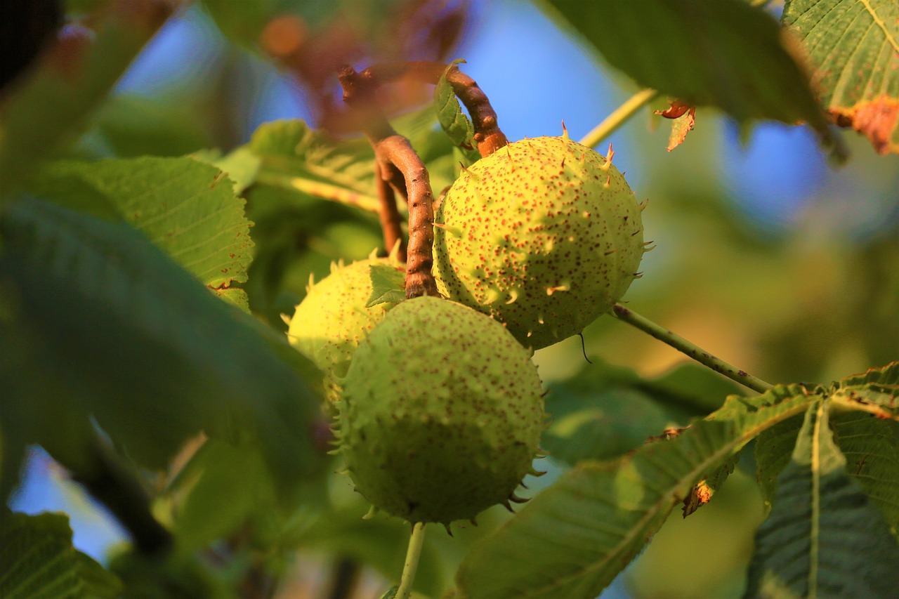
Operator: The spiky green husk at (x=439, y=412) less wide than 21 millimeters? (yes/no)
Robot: no
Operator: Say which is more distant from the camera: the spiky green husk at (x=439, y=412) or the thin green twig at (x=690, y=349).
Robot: the thin green twig
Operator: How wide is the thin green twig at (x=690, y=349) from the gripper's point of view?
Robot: 3 millimeters
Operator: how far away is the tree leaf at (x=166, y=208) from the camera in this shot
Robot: 331 millimeters
